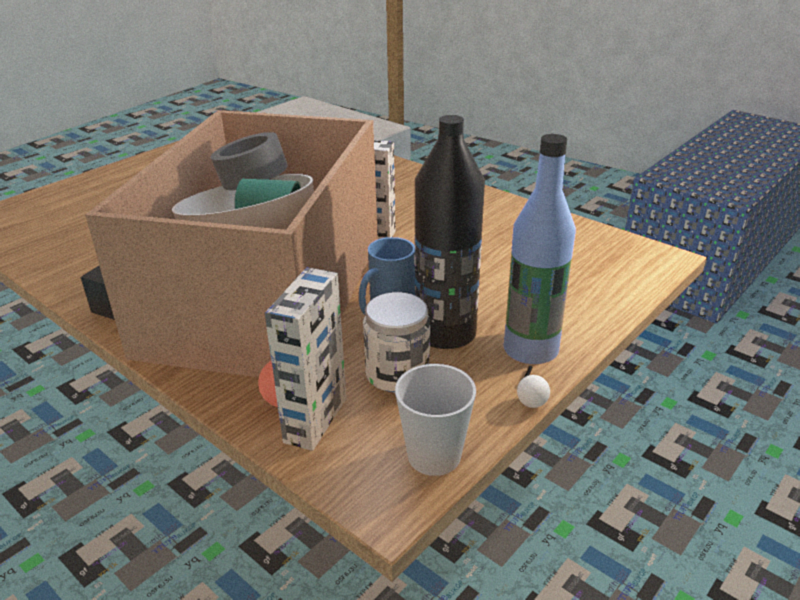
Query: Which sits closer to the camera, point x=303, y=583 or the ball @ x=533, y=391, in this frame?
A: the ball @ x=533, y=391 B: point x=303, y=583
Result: A
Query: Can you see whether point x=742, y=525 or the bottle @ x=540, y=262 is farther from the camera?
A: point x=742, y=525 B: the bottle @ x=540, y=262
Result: A
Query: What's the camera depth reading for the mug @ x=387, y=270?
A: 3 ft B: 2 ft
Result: A
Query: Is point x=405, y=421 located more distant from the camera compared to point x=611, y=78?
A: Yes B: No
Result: B
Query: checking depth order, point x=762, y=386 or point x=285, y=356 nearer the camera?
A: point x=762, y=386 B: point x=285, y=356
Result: B
